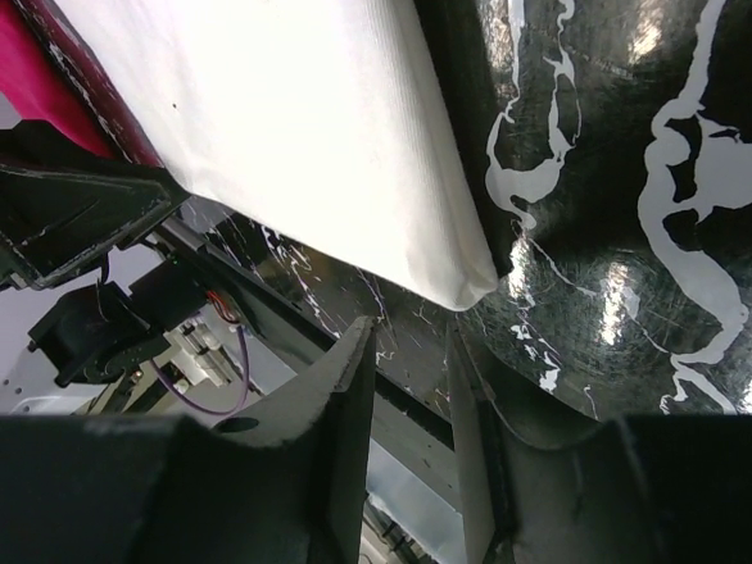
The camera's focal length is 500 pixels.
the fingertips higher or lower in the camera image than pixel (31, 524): Higher.
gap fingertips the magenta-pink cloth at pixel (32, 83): 43.8 cm.
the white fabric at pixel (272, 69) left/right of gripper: Left.
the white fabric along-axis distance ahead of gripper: 5.8 cm.
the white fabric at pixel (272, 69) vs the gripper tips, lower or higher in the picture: Higher.
